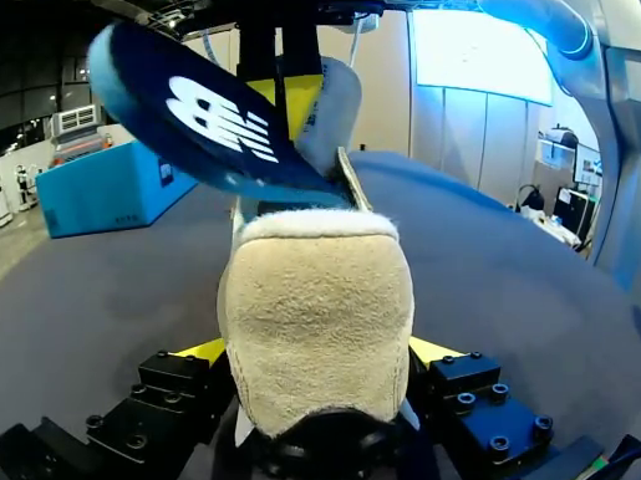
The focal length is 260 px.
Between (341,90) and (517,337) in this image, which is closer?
(341,90)

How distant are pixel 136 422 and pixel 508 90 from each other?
2.092m

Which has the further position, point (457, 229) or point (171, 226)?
point (171, 226)

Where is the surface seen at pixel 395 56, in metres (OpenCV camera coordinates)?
(0.602, -1.483, 1.688)

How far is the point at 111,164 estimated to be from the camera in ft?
1.002

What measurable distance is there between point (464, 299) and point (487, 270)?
0.211 feet

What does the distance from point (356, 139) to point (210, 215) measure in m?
1.926

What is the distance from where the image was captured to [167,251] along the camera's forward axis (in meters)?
0.289

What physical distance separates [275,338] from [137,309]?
209mm

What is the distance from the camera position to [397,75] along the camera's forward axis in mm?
1765

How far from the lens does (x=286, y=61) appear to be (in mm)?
117

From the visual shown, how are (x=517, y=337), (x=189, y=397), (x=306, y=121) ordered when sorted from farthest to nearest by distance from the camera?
1. (x=517, y=337)
2. (x=306, y=121)
3. (x=189, y=397)

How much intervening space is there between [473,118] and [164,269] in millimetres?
2538

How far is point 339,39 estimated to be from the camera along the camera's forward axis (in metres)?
1.698

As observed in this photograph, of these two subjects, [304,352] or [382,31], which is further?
[382,31]

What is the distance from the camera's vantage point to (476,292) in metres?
0.208

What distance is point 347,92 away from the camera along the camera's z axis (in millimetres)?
132

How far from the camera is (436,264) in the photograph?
0.254 meters

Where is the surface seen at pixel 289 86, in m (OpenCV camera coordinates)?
(-0.016, -0.078, 0.117)

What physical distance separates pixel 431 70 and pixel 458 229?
71.04 inches

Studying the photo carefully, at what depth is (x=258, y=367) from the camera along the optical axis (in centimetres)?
6.0

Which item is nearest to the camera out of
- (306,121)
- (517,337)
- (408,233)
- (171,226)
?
(306,121)

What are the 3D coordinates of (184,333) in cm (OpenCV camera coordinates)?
(-10.4, 7.2, 17.3)
